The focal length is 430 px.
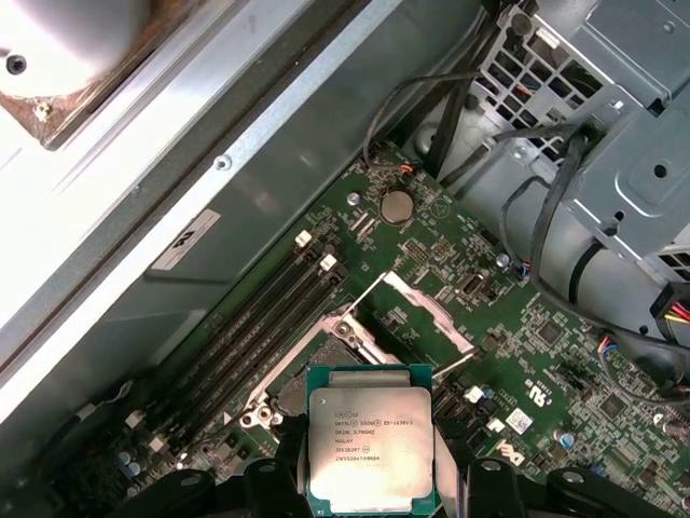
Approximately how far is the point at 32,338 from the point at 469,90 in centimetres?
27.0

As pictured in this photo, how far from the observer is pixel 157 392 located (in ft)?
0.874

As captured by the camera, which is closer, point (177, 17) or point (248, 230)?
point (248, 230)

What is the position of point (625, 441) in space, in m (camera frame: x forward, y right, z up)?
(0.258, 0.172, -0.109)

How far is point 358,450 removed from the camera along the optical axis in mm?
140

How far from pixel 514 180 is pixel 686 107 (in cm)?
10.6

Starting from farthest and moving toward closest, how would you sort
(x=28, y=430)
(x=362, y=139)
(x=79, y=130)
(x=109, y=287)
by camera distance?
(x=79, y=130) > (x=362, y=139) > (x=28, y=430) > (x=109, y=287)

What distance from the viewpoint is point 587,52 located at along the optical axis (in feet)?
0.619

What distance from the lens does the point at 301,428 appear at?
0.449 feet

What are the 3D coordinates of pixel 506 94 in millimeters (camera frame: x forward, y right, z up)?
(255, 97, 102)

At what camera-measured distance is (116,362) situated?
8.52 inches

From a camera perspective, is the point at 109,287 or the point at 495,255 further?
the point at 495,255

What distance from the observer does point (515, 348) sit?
0.263m

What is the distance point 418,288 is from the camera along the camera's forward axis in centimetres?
26.7

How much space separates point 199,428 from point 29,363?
0.163 meters

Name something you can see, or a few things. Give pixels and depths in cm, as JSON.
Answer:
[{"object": "cpu cover", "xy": [432, 309], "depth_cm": 26.6}]

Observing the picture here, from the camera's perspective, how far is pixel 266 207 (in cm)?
20.9

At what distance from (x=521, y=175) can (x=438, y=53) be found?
0.317ft
